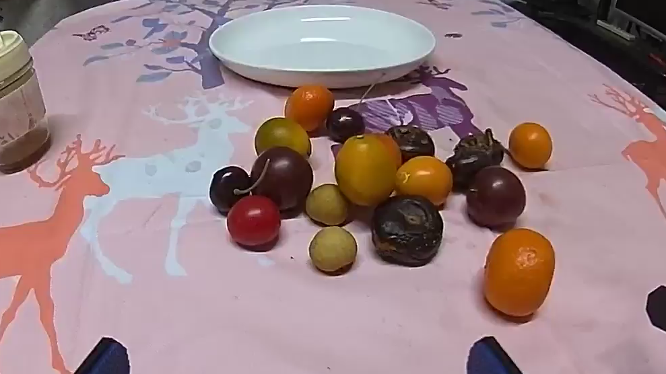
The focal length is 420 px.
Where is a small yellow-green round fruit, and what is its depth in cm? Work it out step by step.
Pixel: (335, 247)
Edge pixels: (310, 257), (356, 241)
Size in pixels = √((356 − 310)² + (257 − 241)²) = 49 px
Actual size ≈ 2.6 cm
Distance from the camera = focal length × actual size / size in pixels = 420 × 2.6 / 49 = 22.3 cm
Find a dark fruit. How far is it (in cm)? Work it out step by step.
Pixel: (405, 226)
Edge pixels: (407, 196), (407, 266)
Size in pixels = 266 − 196 = 70 px
Actual size ≈ 4.1 cm
Distance from the camera = focal length × actual size / size in pixels = 420 × 4.1 / 70 = 24.6 cm
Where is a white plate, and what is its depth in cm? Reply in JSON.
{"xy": [338, 47], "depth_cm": 47.3}
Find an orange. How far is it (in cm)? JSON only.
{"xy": [518, 274], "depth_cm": 18.1}
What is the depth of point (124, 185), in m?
0.293
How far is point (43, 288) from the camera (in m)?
0.225
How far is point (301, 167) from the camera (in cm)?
25.2
